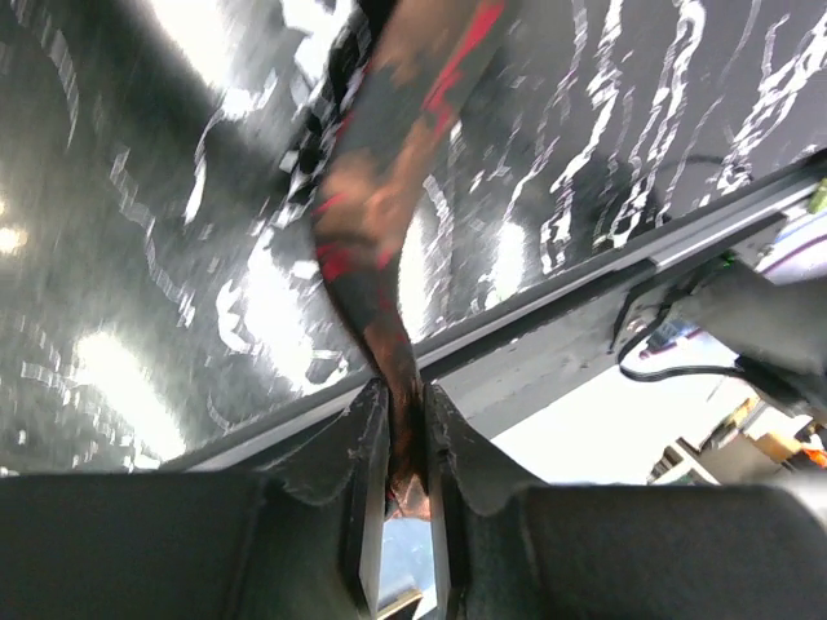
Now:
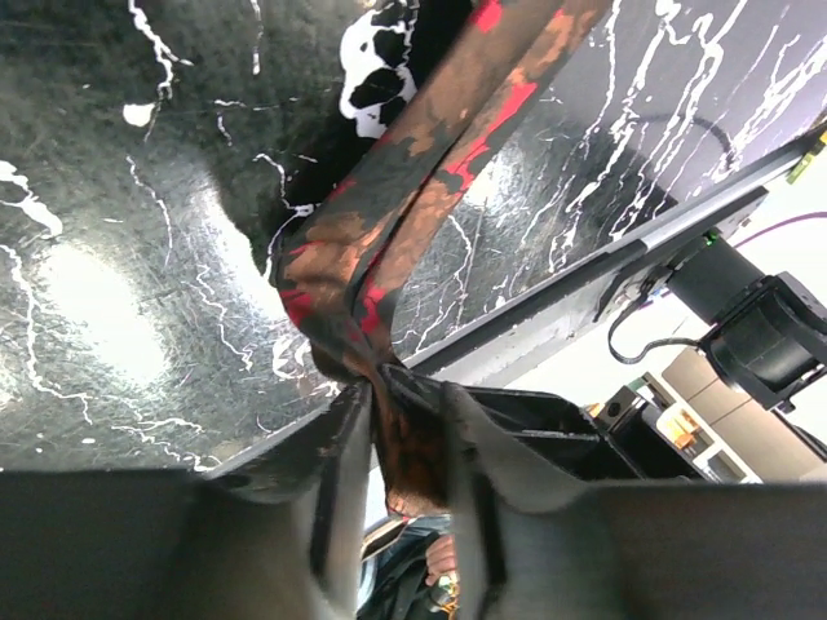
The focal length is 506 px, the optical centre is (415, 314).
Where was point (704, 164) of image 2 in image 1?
[707, 165]
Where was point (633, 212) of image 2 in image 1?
[634, 211]
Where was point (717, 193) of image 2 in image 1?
[728, 203]
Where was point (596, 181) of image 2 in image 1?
[583, 155]
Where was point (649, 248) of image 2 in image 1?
[660, 267]
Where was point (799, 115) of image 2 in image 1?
[806, 123]
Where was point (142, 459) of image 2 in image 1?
[67, 429]
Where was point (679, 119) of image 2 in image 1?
[666, 94]
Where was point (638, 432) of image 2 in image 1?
moved
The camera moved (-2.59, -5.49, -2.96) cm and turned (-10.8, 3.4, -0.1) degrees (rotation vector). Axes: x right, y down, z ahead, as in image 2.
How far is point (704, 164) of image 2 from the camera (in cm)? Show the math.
Same point in image 1: (707, 165)
Lens distortion: small
With the camera's turn undone = (707, 165) rotated by (10.8, -3.4, 0.1) degrees = (689, 62)
Parallax in y = 62 - 164 = -102 px
Pixels from centre = 62 - 314 = -252 px
Depth = (focal length * move down - pixels from centre * move ahead) / parallax = (506 * (-5.49) - (-252) * (-2.96)) / (-102) = (-2777.94 - 745.92) / (-102) = -3523.86 / (-102) = 34.5 cm
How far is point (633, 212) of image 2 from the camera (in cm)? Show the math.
Same point in image 1: (634, 211)
Lens distortion: small
With the camera's turn undone = (634, 211) rotated by (10.8, -3.4, 0.1) degrees = (611, 111)
Parallax in y = 111 - 212 = -101 px
Pixels from centre = 111 - 314 = -203 px
Depth = (focal length * move down - pixels from centre * move ahead) / parallax = (506 * (-5.49) - (-203) * (-2.96)) / (-101) = (-2777.94 - 600.88) / (-101) = -3378.82 / (-101) = 33.5 cm
